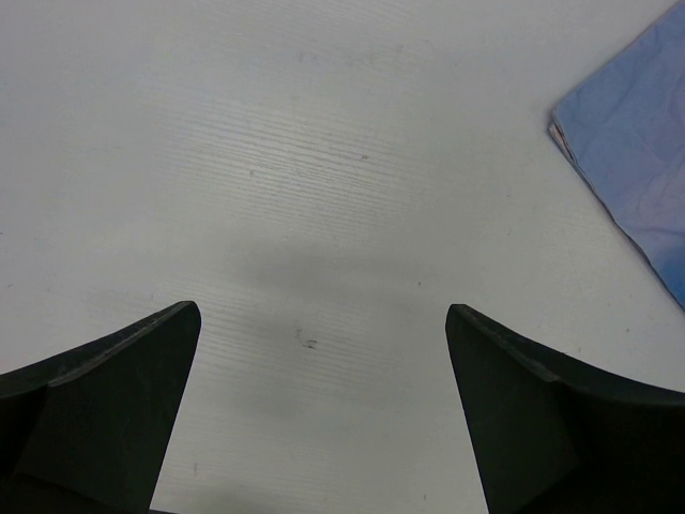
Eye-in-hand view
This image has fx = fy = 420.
Find the distance between pixel (523,201) and the camera. Use centimeters. Answer in a sentence.
Answer:
The camera is 29 centimetres from pixel (523,201).
What is the distance between pixel (123,256) and pixel (256,267), measured point to point, in centimeters? Tell me briefly.
Answer:
Approximately 8 centimetres.
Quick one: pixel (527,464) nearer the lens than pixel (123,256)?
Answer:
yes
What distance is pixel (299,480) from the camera at, in centimeters? Answer in a sentence.
Answer:
It's 29 centimetres away.
If I'm looking through this camera, how far away is pixel (395,138), in centimeters? Answer in a sentence.
Answer:
The camera is 27 centimetres from pixel (395,138).
How far from the camera would you say pixel (256,267) is, in centimeters? Tell me briefly.
Answer:
About 27 centimetres.
Estimate the camera's range to pixel (245,328). Use centimeters. Tell me briefly.
Answer:
About 28 centimetres from the camera.
